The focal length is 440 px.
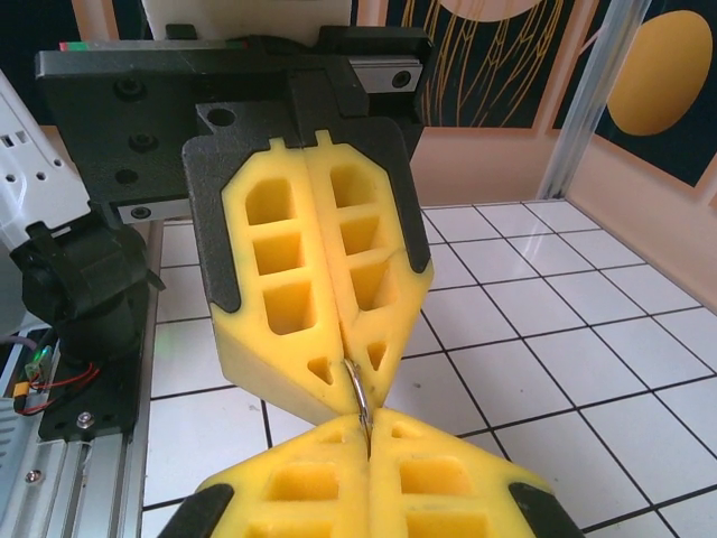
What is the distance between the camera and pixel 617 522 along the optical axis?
354 mm

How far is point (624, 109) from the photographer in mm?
742

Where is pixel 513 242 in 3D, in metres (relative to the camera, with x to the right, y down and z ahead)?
(0.242, -0.048, 0.688)

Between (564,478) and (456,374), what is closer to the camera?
(564,478)

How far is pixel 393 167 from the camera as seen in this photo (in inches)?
4.17

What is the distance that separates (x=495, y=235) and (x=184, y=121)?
644mm

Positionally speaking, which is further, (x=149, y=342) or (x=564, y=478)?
(x=149, y=342)

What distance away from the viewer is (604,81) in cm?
75.8

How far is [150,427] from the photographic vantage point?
0.377 m

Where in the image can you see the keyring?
(359, 392)

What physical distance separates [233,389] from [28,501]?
167mm

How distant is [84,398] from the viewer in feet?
1.255

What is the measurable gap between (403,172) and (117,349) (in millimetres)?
397

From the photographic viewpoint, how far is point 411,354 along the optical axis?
0.477 meters

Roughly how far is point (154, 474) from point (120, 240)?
19.0 cm

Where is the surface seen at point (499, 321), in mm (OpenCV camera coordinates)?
(171, 57, 536)

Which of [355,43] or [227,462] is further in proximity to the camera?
[227,462]

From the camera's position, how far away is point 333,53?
0.397ft
